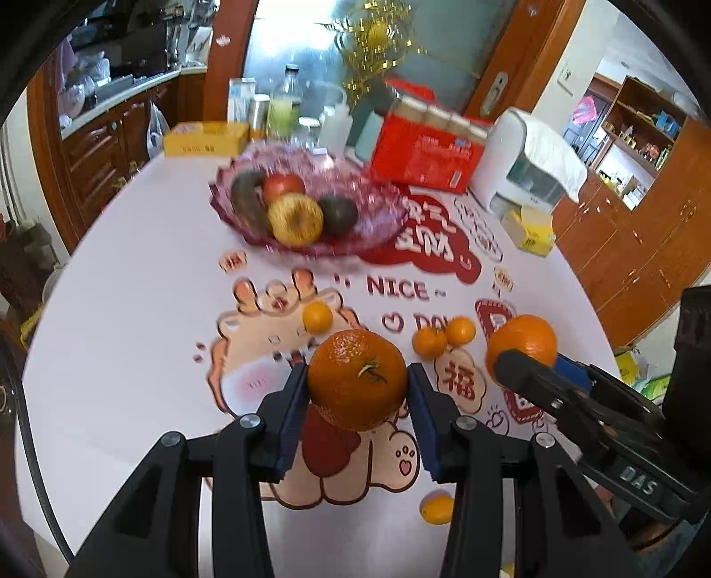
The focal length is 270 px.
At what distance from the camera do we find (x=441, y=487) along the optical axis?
8.80 inches

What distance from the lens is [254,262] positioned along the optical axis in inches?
12.88

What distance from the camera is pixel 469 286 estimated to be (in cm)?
42.3

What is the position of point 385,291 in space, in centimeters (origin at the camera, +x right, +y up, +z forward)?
(4.1, 1.4, 36.1)

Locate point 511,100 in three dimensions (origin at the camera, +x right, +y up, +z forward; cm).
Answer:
(44.0, 56.0, 51.1)

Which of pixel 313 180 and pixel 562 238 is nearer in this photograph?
pixel 313 180

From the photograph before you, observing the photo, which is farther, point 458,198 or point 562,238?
point 562,238

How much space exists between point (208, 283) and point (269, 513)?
253mm

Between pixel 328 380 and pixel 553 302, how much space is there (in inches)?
23.48

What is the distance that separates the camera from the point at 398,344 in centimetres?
31.6

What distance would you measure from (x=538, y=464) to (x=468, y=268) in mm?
437

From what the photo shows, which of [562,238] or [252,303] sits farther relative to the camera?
[562,238]

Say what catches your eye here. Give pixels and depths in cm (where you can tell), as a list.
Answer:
- glass bowl [378, 222]
- stemmed orange [358, 380]: 10.7 cm

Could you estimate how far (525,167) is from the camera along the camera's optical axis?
1.673 feet

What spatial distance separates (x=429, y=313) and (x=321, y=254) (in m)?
0.18

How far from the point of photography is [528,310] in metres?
0.44

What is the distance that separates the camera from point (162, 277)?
27.4cm

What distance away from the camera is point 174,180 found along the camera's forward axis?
38.6 centimetres
